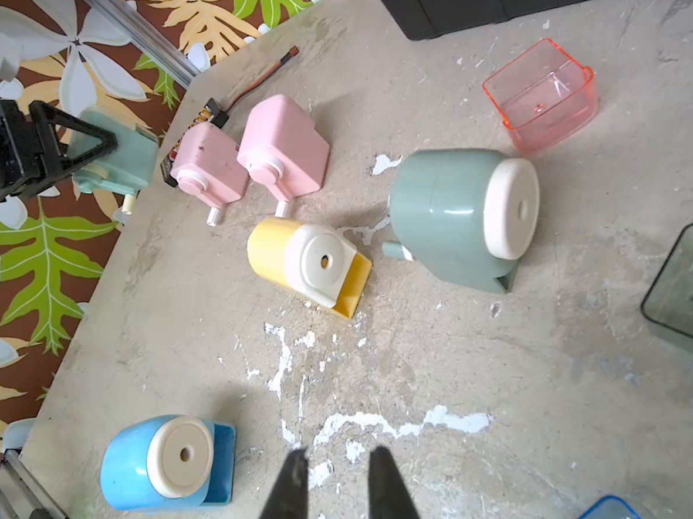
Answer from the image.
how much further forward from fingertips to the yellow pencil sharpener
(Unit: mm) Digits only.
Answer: 164
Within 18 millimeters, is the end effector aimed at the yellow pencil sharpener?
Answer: No.
